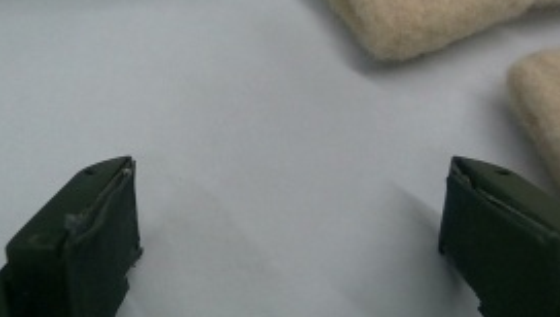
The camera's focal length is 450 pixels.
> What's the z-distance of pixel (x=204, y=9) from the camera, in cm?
Roughly 14.5 cm from the viewpoint.
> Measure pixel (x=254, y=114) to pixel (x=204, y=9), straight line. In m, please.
That's roughly 0.044 m.
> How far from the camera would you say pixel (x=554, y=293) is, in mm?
Its depth is about 65 mm.
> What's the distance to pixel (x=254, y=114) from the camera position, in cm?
Pixel (x=254, y=114) sits about 12.6 cm away.
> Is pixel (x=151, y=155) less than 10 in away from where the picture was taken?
yes
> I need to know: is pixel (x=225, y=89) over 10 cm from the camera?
yes
